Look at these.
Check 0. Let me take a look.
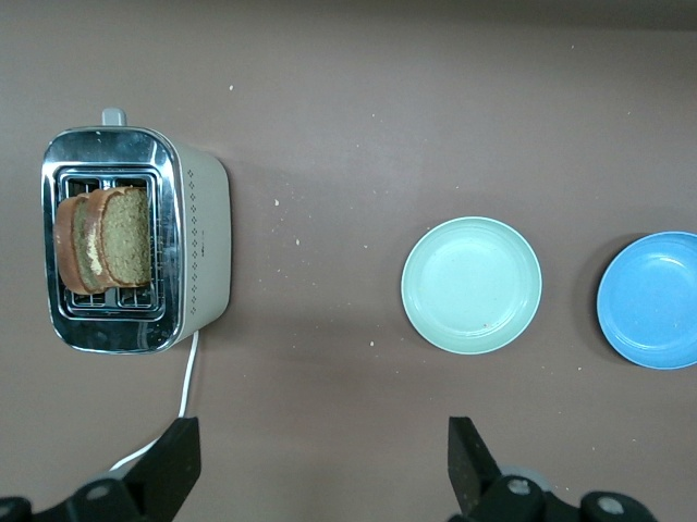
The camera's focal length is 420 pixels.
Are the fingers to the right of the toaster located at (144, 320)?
yes
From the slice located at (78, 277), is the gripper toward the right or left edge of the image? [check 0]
right
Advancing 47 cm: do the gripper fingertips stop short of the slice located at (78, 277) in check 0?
no
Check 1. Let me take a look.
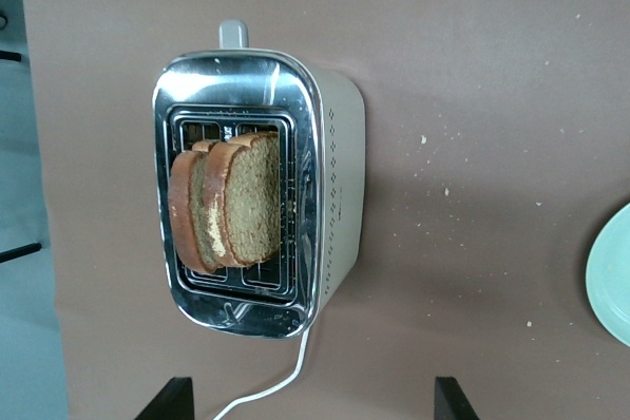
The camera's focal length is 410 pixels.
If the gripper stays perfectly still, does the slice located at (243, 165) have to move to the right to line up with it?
yes
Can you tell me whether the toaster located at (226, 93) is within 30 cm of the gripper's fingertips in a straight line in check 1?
yes
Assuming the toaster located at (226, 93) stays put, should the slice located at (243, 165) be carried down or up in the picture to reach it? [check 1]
up
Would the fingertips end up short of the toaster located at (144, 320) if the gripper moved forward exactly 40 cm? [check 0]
no
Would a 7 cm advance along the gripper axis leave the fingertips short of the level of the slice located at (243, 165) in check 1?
yes
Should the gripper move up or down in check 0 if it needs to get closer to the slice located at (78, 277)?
up
